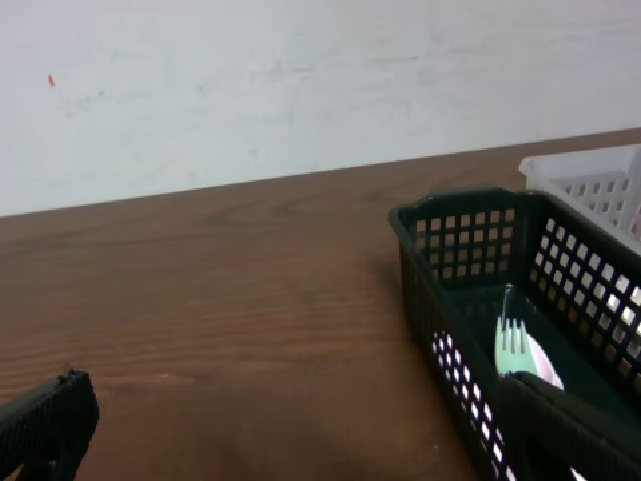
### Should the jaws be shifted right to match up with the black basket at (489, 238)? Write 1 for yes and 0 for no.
1

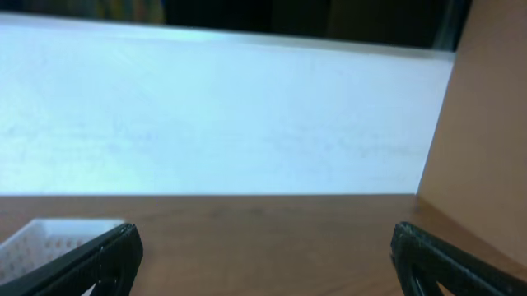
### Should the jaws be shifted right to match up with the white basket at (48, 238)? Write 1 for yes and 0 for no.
0

